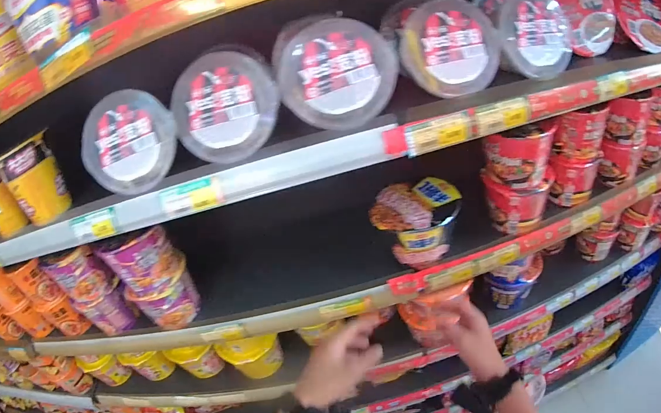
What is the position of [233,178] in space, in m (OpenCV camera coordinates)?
(-0.120, -0.033, 0.436)

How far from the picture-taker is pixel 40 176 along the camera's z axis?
416 mm

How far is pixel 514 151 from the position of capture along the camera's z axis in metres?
0.495

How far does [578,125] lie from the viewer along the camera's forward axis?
0.507m

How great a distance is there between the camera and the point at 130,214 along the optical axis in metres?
0.432

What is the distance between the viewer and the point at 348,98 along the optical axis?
44.3cm

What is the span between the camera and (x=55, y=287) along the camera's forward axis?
21.00 inches

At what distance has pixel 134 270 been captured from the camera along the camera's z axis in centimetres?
50.1

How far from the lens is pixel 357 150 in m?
0.432

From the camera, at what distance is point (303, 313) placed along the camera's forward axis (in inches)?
23.53
